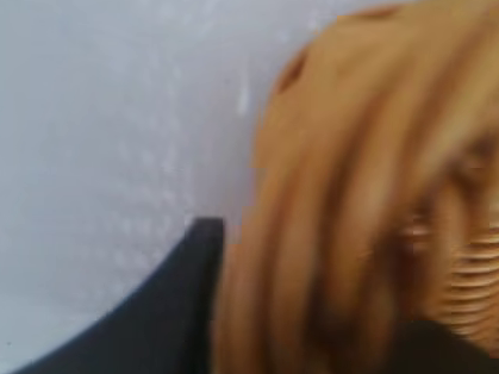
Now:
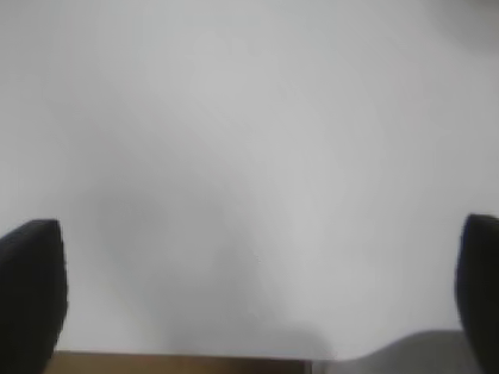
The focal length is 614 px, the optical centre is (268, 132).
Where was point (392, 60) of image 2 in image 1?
out of view
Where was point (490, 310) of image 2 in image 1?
on the gripper
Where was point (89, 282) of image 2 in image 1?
out of view
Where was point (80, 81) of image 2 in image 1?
out of view
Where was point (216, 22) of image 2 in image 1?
out of view
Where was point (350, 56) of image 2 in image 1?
out of view
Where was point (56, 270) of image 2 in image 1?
on the gripper
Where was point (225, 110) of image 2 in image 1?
out of view
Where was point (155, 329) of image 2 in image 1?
out of view
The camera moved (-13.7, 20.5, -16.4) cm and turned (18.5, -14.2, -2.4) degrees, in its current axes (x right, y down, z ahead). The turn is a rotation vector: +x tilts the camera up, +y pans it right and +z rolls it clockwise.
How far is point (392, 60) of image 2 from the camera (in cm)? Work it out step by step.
Same point in image 1: out of view, so can't triangulate
Depth by eye ≈ 32.1 cm
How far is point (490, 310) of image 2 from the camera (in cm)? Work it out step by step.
Same point in image 1: it moves with the camera, so can't triangulate
Depth by eye ≈ 11.0 cm
